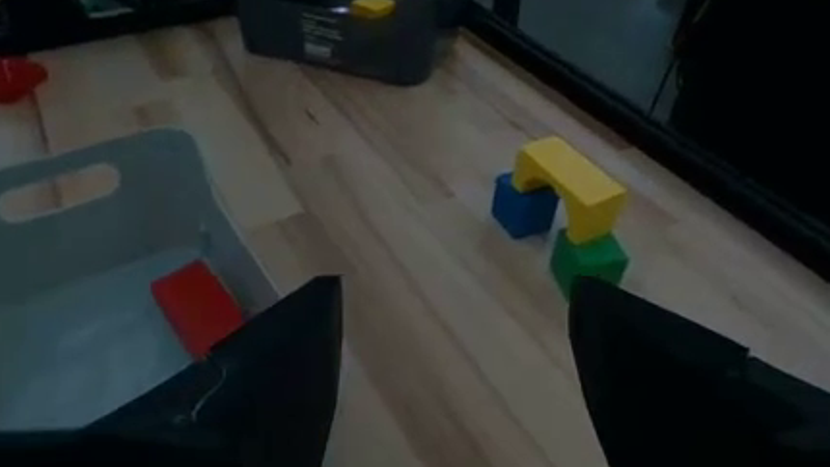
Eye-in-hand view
Q: In the photo, does the long yellow wooden block at (553, 164) need to be moved right or left to come in line with the stationary gripper?
A: Left.
Q: Which way should the gripper move sideways to get away from the blue block at (522, 211), left or right?
A: Left.
Q: Determine whether a 60 cm forward translation of the gripper leaves the fingertips short of the point level with the blue block at (522, 211). (Y/N)
A: N.
